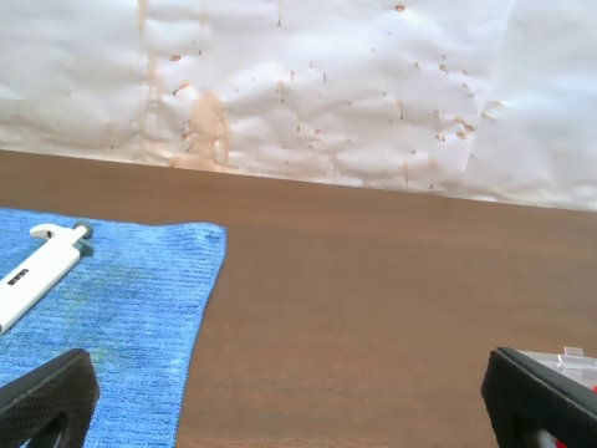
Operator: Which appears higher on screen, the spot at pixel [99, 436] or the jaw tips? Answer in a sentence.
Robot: In the camera image, the jaw tips appear higher than the spot at pixel [99, 436].
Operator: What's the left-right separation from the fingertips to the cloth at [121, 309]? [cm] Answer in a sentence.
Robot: To line the gripper up with the cloth at [121, 309], it needs to move 14.7 centimetres to the left.
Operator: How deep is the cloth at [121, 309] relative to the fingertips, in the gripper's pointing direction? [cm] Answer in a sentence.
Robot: For the fingertips to be even with the cloth at [121, 309], the arm must advance 19.3 centimetres.
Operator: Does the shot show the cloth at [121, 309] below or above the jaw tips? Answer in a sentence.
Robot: In the shot, the cloth at [121, 309] is above the jaw tips.
